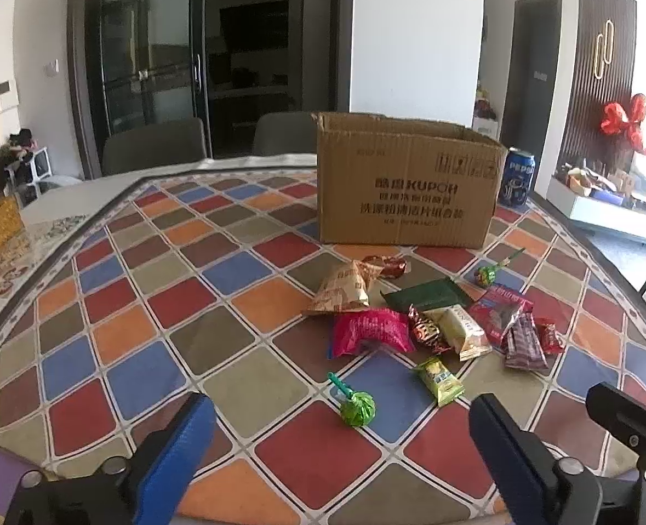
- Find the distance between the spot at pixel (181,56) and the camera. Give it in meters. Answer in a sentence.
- The camera is 1.409 m from the spot at pixel (181,56).
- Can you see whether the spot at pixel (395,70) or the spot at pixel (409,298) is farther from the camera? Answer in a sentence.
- The more distant is the spot at pixel (395,70).
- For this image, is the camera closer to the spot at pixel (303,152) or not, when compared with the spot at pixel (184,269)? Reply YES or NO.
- NO
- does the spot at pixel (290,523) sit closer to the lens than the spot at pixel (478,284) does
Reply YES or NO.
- YES
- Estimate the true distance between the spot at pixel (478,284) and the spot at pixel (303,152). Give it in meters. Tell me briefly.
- Around 0.627 m, point to point.
